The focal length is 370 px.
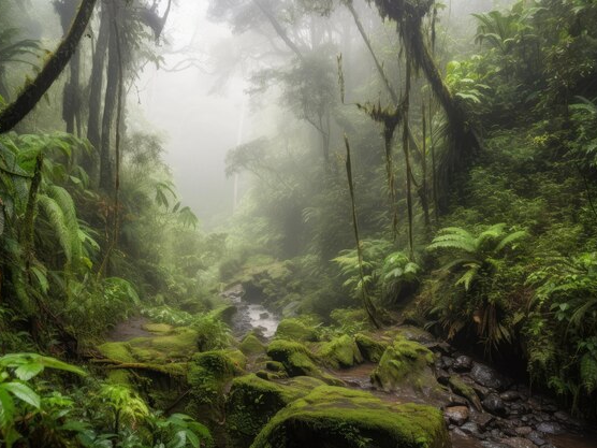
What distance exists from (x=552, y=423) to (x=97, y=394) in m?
4.57

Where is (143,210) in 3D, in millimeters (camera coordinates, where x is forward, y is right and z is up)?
(11310, -4822, 435)

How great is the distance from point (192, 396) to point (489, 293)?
4261 mm

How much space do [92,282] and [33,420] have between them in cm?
437

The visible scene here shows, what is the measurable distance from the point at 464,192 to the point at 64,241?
7714mm

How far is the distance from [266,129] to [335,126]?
14.6 meters

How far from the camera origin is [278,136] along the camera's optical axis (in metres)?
22.8

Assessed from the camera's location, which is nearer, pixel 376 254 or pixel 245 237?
pixel 376 254

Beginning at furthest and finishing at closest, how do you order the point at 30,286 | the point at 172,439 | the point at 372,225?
the point at 372,225 > the point at 30,286 > the point at 172,439

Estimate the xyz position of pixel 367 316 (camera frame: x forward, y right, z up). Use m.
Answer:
(7.49, 1.39, -1.86)

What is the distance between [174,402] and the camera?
386cm

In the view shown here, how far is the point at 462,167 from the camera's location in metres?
8.64

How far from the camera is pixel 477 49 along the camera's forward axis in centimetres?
1249

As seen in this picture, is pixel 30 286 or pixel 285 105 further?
pixel 285 105

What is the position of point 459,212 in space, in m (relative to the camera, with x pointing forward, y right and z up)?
(8.07, 3.45, 0.26)

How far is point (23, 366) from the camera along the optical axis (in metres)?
1.72

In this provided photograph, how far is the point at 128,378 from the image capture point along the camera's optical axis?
12.4 ft

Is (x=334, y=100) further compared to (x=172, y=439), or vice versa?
(x=334, y=100)

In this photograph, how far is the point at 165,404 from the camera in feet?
12.5

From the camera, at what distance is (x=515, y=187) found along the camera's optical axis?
760 cm

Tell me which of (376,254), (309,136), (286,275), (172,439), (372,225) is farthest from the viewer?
(309,136)

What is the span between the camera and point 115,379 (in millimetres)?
3624

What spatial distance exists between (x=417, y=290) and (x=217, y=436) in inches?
203
